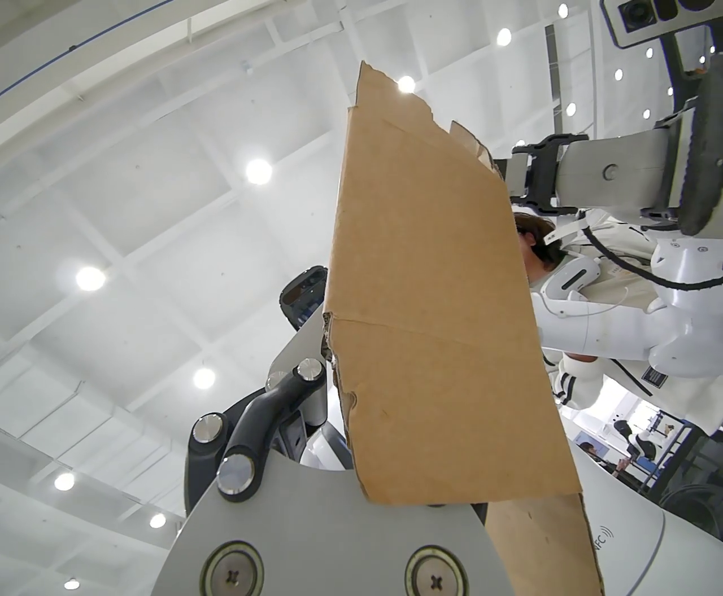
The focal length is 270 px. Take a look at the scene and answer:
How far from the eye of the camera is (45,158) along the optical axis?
183.9 cm

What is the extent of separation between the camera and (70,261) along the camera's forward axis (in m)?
2.072

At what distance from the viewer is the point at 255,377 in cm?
312.5

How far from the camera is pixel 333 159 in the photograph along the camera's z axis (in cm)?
267.5

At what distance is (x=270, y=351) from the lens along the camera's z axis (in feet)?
9.991

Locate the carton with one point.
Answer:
(429, 294)
